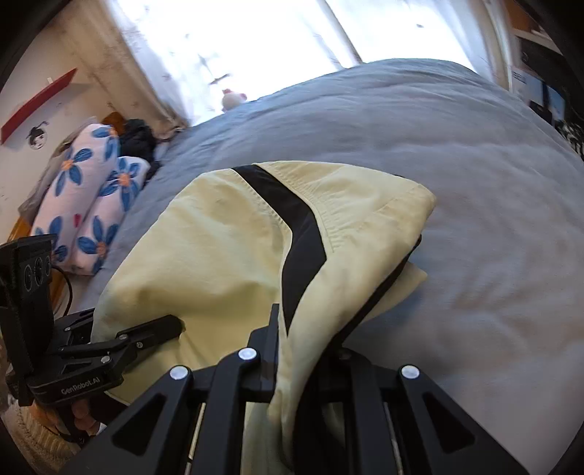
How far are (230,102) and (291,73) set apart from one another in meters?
0.38

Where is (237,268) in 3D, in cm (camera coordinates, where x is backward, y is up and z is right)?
(-14.4, -1.1, -3.7)

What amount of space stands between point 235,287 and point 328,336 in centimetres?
8.2

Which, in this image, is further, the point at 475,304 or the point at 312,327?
the point at 475,304

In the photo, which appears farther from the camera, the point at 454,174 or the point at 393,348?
the point at 454,174

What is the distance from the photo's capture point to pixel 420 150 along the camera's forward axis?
292 mm

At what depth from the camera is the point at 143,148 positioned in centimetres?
90.6

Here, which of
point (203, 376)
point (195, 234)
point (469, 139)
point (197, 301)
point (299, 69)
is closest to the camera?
point (203, 376)

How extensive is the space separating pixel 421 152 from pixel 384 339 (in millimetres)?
290

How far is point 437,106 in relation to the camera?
335 millimetres

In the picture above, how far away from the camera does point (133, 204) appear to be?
79.0 centimetres

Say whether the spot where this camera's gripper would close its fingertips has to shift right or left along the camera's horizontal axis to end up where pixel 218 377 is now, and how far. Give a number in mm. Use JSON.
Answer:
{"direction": "left", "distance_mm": 25}

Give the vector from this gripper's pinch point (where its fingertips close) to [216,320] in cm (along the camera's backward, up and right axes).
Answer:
(-0.9, -1.0, -5.3)

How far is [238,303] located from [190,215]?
92 mm

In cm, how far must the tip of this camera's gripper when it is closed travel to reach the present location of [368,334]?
9.3

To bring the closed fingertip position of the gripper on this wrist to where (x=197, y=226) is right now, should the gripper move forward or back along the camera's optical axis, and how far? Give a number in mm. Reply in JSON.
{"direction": "forward", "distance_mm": 38}

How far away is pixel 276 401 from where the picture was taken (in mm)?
62

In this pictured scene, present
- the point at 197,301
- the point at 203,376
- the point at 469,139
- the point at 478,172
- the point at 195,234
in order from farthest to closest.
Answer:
the point at 469,139
the point at 478,172
the point at 195,234
the point at 197,301
the point at 203,376

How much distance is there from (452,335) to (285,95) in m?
0.92

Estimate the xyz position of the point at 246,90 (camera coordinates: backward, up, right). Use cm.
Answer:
(-99.5, 89.9, -26.3)

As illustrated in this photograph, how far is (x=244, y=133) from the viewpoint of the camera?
611 millimetres

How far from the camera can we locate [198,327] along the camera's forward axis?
0.451 ft

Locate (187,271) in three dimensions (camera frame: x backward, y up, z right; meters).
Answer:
(-0.138, -0.014, -0.071)

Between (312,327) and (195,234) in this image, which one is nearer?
(312,327)

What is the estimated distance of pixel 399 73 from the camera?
1.610 ft

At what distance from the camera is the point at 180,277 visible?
0.14 metres

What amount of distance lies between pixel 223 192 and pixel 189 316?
0.11 m
